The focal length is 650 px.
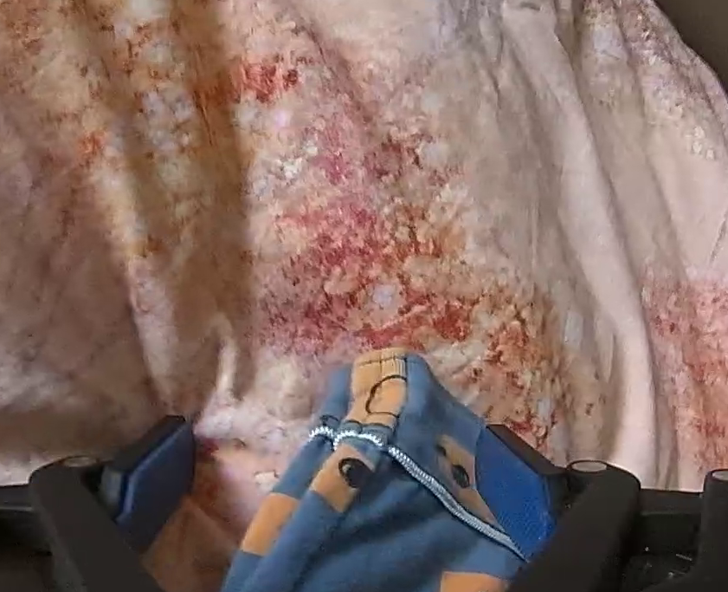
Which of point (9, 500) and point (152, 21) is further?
point (152, 21)

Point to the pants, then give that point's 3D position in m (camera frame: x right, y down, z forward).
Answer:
(372,510), at (0.002, 0.043, 0.125)

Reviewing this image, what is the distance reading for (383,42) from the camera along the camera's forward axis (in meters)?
0.191

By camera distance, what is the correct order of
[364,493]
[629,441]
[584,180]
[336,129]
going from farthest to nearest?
1. [584,180]
2. [629,441]
3. [336,129]
4. [364,493]

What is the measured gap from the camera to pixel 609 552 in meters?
0.072

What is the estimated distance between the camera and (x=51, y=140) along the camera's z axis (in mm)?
119

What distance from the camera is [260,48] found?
16.6 cm

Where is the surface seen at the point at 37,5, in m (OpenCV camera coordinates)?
(-0.074, -0.066, 0.122)

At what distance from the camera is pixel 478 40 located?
0.742 ft

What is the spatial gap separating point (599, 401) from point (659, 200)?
0.147 m

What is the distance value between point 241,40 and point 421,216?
7.1cm

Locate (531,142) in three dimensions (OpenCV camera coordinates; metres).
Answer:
(0.063, -0.057, 0.229)

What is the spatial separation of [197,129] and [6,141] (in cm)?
5.0

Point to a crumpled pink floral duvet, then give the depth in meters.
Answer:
(157, 68), 0.144 meters

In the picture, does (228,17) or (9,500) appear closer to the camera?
(9,500)

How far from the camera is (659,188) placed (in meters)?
0.312

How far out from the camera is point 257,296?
15.0 cm

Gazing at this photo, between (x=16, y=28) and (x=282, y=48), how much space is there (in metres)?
0.075

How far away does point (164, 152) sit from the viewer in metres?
0.140
